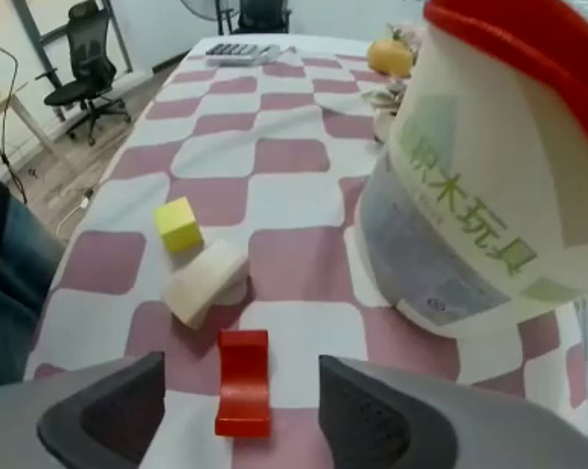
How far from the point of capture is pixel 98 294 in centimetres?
14.2

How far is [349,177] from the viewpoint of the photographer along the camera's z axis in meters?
0.244

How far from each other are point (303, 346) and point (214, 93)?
0.381m

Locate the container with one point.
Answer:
(511, 151)

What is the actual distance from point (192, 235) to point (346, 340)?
0.142 meters

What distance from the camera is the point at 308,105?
0.320m

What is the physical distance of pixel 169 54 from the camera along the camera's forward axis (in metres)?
2.211

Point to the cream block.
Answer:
[206,282]

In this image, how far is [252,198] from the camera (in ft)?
0.705

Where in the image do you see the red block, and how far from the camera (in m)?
(242, 384), 0.126 m

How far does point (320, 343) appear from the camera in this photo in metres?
0.154

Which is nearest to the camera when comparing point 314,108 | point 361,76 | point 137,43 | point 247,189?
point 247,189

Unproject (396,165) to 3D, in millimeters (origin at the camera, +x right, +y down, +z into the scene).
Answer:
(62, -41, 135)

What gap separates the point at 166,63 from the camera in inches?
88.86

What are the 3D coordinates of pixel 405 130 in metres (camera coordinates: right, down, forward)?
(0.064, -0.057, 0.122)

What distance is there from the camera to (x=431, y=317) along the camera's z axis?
0.489 ft

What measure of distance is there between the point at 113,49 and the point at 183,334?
3.389 meters

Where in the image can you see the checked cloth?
(284, 151)

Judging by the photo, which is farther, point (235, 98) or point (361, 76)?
point (361, 76)

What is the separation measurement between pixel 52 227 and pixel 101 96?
4.648ft

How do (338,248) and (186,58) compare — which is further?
(186,58)
